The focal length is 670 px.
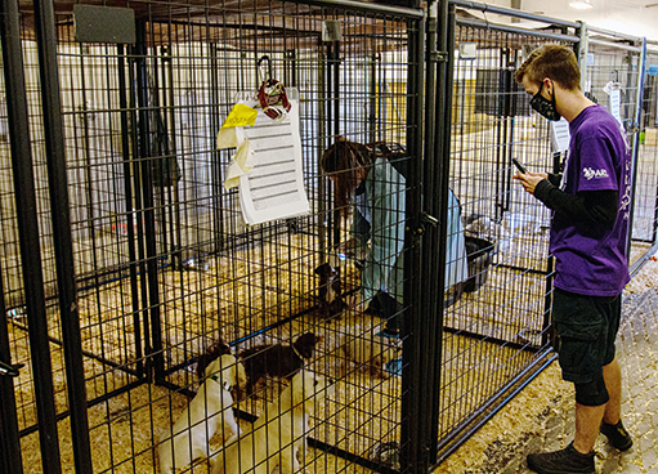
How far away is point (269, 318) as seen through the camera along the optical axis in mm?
4776

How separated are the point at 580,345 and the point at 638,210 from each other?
5289 millimetres

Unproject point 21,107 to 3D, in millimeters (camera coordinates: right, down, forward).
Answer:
(-615, -259, 1362)

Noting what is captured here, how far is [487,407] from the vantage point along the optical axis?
3.49 metres

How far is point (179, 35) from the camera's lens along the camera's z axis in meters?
4.47

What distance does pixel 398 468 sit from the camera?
9.43ft

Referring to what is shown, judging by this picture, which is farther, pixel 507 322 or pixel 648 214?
pixel 648 214

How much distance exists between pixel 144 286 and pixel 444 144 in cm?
187

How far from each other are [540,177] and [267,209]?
1.41m

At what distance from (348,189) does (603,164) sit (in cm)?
98

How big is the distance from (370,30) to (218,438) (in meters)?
2.33

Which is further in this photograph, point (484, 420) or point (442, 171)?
point (484, 420)

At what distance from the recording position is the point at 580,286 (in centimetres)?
272

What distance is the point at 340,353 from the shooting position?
4436 millimetres

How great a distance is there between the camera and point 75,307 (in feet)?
4.93

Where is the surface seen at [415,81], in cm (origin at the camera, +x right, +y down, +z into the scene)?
(32, -58, 250)

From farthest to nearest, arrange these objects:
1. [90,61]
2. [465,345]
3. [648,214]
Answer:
[648,214]
[90,61]
[465,345]

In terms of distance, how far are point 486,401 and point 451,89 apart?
173 cm

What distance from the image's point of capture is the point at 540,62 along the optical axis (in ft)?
9.17

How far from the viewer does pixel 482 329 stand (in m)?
4.61

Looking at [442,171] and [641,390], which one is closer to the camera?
[442,171]

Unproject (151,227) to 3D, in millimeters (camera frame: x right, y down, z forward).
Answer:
(-944, -51, 3604)

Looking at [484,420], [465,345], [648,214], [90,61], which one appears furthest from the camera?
[648,214]
